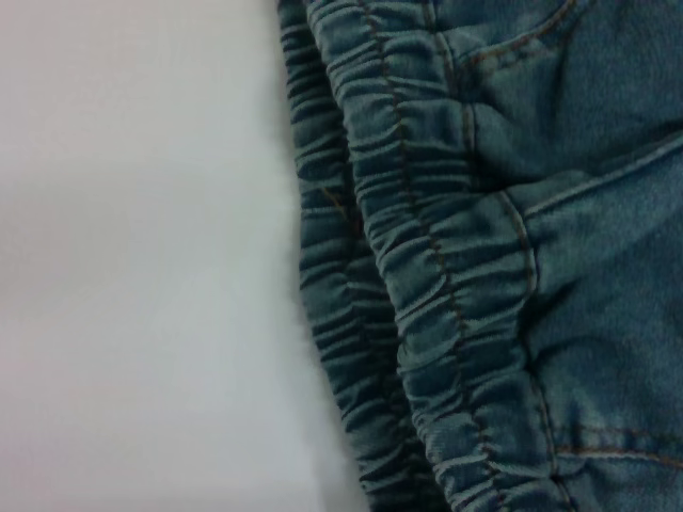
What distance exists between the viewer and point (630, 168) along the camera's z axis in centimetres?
20.0

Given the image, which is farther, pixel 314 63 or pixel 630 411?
pixel 314 63

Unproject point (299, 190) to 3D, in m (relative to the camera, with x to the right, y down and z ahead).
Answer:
(-0.012, -0.023, 0.221)

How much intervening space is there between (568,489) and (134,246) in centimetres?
15.4

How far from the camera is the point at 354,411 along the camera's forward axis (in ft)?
0.670

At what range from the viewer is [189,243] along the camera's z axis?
0.220 m

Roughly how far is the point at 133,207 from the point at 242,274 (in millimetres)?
44

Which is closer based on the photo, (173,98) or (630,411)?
(630,411)

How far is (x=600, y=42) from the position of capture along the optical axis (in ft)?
0.720

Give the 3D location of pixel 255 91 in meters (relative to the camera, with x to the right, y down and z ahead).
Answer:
(-0.027, -0.058, 0.225)

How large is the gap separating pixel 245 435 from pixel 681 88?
182mm

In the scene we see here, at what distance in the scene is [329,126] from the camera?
0.712 feet

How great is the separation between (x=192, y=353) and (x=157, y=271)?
3.0cm

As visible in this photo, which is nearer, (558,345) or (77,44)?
(558,345)

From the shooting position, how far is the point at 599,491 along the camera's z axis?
18.6cm

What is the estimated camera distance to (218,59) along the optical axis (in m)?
0.227

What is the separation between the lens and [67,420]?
213 mm

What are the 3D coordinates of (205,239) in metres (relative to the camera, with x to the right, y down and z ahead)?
(-0.043, -0.007, 0.220)

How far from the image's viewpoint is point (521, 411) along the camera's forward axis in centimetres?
18.7

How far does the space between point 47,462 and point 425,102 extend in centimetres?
16.8

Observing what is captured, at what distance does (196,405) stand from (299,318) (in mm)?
44
